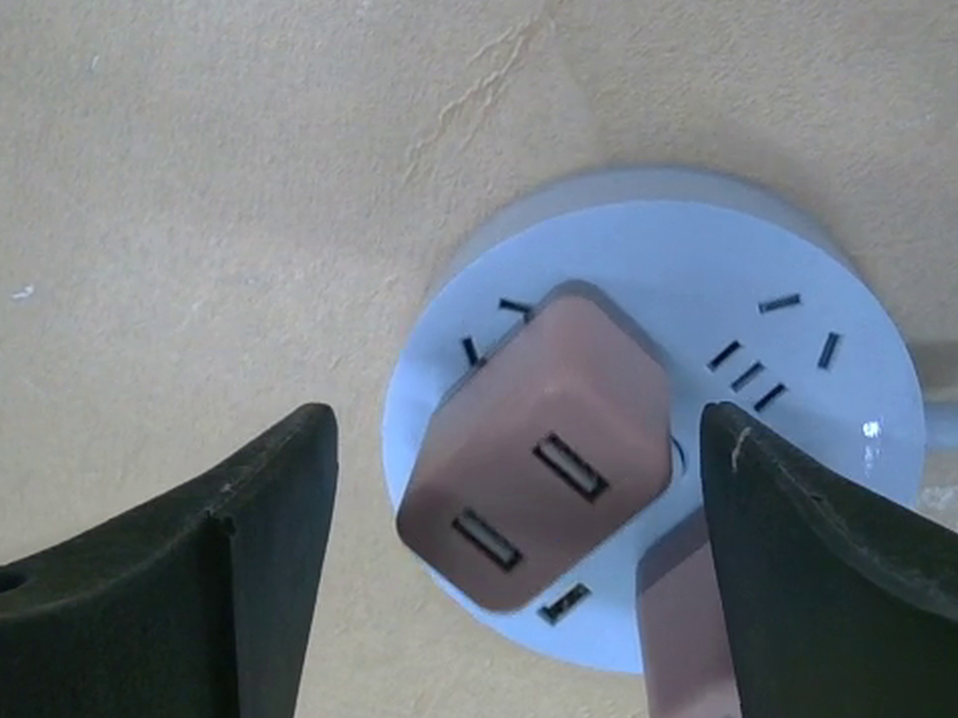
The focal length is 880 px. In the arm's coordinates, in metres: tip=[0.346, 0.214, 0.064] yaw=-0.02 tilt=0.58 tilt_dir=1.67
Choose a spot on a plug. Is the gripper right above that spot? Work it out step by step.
Plug: at (545, 458)
Spot straight below the gripper: (519, 420)
Offset right in the image ≈ 0.006 m
Offset up in the image ≈ 0.004 m
Image right, in the arm's axes = (cos(yaw), sin(yaw)) = (cos(-0.02), sin(-0.02)) = (1.000, -0.020)
Image up, in the arm's axes = (-sin(yaw), cos(yaw)) = (0.020, 1.000)
Move = offset right * image right + offset up * image up = 0.006 * (1.000, -0.020) + 0.004 * (0.020, 1.000) = (0.006, 0.004) m
New position = tip + move = (0.346, 0.214) + (0.006, 0.004) = (0.352, 0.218) m
Length of the move = sqrt(0.006^2 + 0.004^2) = 0.007 m
Lined up (within 0.02 m)? 0.007 < 0.02, so yes
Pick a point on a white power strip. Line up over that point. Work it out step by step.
White power strip: at (753, 305)
Spot straight below the gripper: (519, 420)
Offset right in the image ≈ 0.042 m
Offset up in the image ≈ 0.015 m
Image right, in the arm's axes = (cos(yaw), sin(yaw)) = (cos(-0.02), sin(-0.02)) = (1.000, -0.020)
Image up, in the arm's axes = (-sin(yaw), cos(yaw)) = (0.020, 1.000)
Move = offset right * image right + offset up * image up = 0.042 * (1.000, -0.020) + 0.015 * (0.020, 1.000) = (0.042, 0.014) m
New position = tip + move = (0.346, 0.214) + (0.042, 0.014) = (0.388, 0.228) m
Length of the move = sqrt(0.042^2 + 0.014^2) = 0.044 m
Lined up before the move (within 0.02 m)? 0.044 >= 0.02, so no
